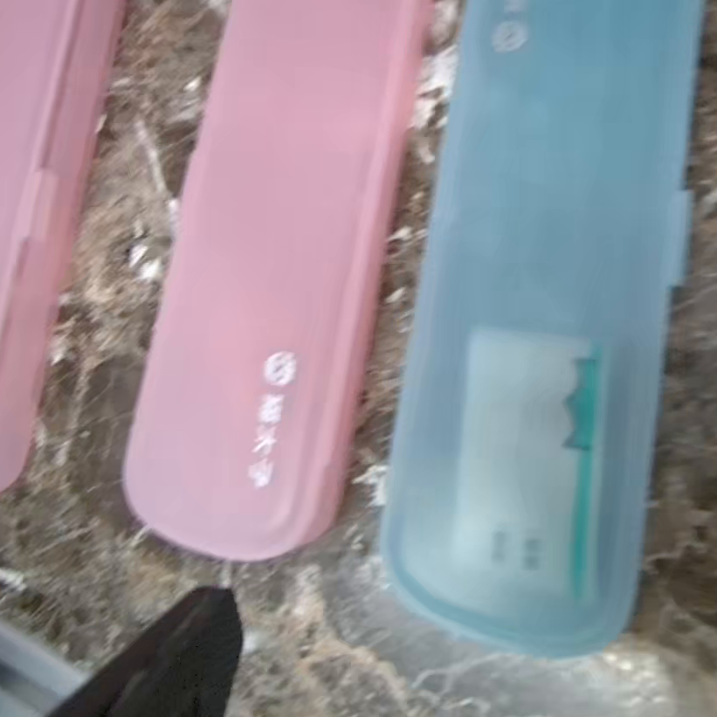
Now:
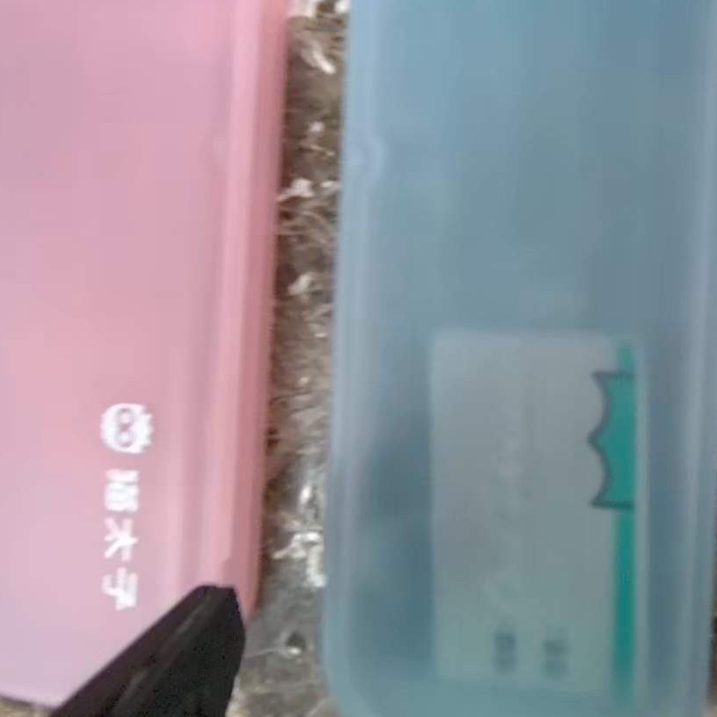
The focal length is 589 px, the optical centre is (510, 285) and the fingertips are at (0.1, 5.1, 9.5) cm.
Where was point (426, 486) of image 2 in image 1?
[459, 424]
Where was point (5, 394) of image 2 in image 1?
[210, 344]
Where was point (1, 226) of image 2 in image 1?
[224, 243]
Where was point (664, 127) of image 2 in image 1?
[630, 205]
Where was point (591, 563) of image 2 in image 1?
[560, 487]
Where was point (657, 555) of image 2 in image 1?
[606, 488]
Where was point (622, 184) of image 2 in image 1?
[602, 240]
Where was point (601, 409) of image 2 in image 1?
[575, 382]
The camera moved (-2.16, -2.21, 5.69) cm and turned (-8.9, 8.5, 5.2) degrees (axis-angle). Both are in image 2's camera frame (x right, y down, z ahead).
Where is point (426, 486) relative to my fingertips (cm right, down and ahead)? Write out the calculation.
In image 1: (459, 424)
Lens distortion: small
Without the rotation = (459, 424) rotated by (8.9, -8.5, -5.2) degrees = (380, 340)
Disparity in y = 340 - 486 = -146 px
Pixels from centre = 340 - 285 = 55 px
Depth = (focal length × move down - pixels from centre × move ahead) / disparity = (589 × (-2.21) - 55 × 5.69) / (-146) = (-1301.69 - 312.95) / (-146) = -1614.64 / (-146) = 11.1 cm
Right of the camera ≈ -1.6 cm
Down from the camera ≈ 3.5 cm
Offset = (right, down, depth) - fingertips = (-1.6, 3.5, 11.1) - (0.1, 5.1, 9.5) = (-1.7, -1.6, 1.6) cm
Would closing now pinch that exact spot? no
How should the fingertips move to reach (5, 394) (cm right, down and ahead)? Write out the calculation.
In image 1: (210, 344)
Lens distortion: small
Without the rotation = (210, 344) rotated by (8.9, -8.5, -5.2) degrees = (96, 287)
Disparity in y = 287 - 394 = -107 px
Pixels from centre = 287 - 285 = 2 px
Depth = (focal length × move down - pixels from centre × move ahead) / disparity = (589 × (-2.21) - 2 × 5.69) / (-107) = (-1301.69 - 11.38) / (-107) = -1313.07 / (-107) = 12.3 cm
Right of the camera ≈ -10.6 cm
Down from the camera ≈ 2.1 cm
Offset = (right, down, depth) - fingertips = (-10.6, 2.1, 12.3) - (0.1, 5.1, 9.5) = (-10.7, -3.0, 2.8) cm
Would closing now pinch that exact spot? no
